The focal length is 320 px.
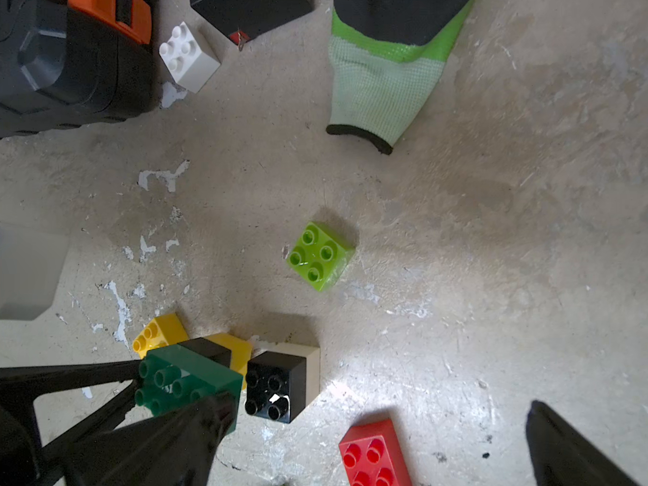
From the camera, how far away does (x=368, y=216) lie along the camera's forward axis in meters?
0.214

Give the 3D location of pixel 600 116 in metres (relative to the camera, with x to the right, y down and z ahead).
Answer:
(0.150, -0.064, 0.155)

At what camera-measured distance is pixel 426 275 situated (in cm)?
19.7

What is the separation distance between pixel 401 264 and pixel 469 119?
9.3cm

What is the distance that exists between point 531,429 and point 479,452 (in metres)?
0.122

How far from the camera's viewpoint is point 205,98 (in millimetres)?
277

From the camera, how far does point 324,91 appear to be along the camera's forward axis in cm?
22.9

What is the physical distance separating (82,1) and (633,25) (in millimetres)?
345

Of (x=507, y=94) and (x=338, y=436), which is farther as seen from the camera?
(x=338, y=436)

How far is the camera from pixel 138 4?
27.5 cm

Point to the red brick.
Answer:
(378,473)

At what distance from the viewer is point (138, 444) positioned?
0.438ft

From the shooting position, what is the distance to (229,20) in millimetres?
232

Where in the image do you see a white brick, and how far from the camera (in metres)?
(188,55), 0.258 metres

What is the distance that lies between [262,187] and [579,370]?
23.2cm

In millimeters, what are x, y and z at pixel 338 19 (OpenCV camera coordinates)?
(10, -128, 196)

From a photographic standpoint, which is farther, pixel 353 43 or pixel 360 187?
pixel 360 187

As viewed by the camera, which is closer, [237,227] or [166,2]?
[237,227]

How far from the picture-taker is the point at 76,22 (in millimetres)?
240
